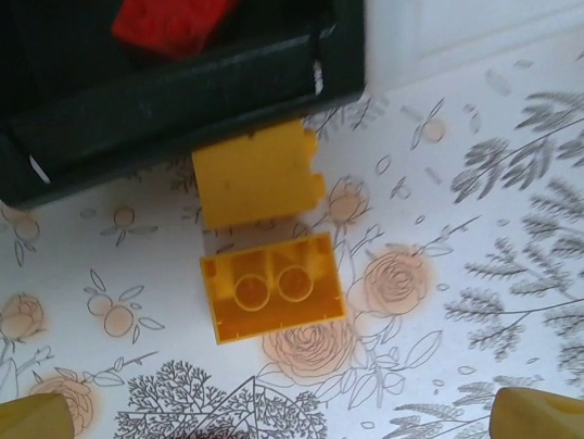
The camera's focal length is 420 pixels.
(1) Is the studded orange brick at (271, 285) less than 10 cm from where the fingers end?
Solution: Yes.
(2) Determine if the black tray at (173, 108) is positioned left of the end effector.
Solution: Yes.
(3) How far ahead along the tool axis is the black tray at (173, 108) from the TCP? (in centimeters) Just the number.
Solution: 6.3
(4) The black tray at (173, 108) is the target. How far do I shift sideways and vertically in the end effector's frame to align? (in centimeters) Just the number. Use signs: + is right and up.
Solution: (-3.2, 5.6)
